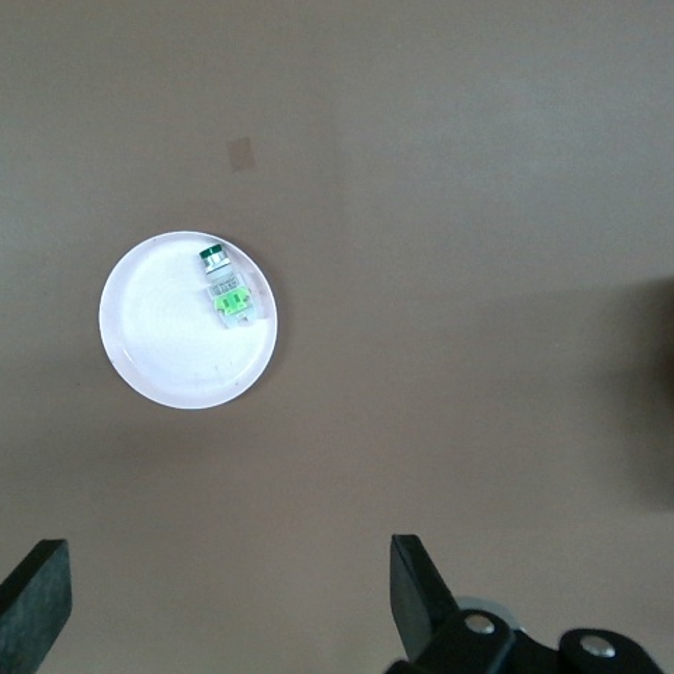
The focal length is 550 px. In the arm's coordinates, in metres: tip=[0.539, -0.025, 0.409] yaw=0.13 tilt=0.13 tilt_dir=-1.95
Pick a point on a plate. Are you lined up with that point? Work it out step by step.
Plate: at (172, 347)
Going straight down, the gripper lands at: (282, 324)
Error right in the picture ≈ -0.118 m
Error up in the picture ≈ -0.023 m
Picture right, in the arm's axes = (cos(yaw), sin(yaw)) = (cos(0.13), sin(0.13)) = (0.992, 0.130)
Picture up, in the arm's axes = (-sin(yaw), cos(yaw)) = (-0.130, 0.992)
Move = error right * picture right + error up * picture up = -0.118 * (0.992, 0.130) + (-0.023) * (-0.130, 0.992) = (-0.114, -0.038) m
New position = tip + move = (0.539, -0.025) + (-0.114, -0.038) = (0.425, -0.063) m
Distance to move = sqrt((-0.114)^2 + (-0.038)^2) = 0.120 m
Lined up (within 0.02 m)? 0.120 >= 0.02, so no
